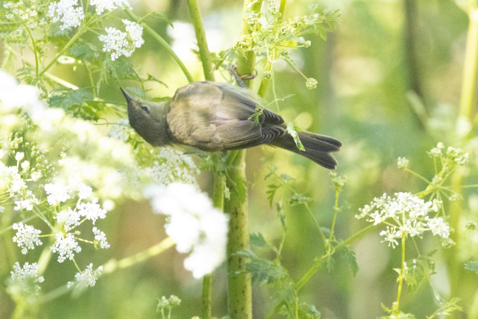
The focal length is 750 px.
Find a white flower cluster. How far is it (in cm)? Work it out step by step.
Location: (191, 225)
Edge pixels: (167, 186), (217, 266)
Apparent size = sqrt((217 - 167)^2 + (266 - 186)^2) = 94 px
Actual size ≈ 4.4 cm
Depth = focal length * actual size / apparent size = 750 * 4.4 / 94 = 35.1 cm
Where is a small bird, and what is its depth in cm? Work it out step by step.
Location: (220, 123)
Edge pixels: (128, 106), (341, 144)
Apparent size = sqrt((341 - 128)^2 + (144 - 106)^2) = 216 px
Actual size ≈ 12.1 cm
Depth = focal length * actual size / apparent size = 750 * 12.1 / 216 = 42.0 cm
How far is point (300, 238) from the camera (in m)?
0.566
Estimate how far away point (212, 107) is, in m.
0.432
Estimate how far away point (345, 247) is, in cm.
33.3
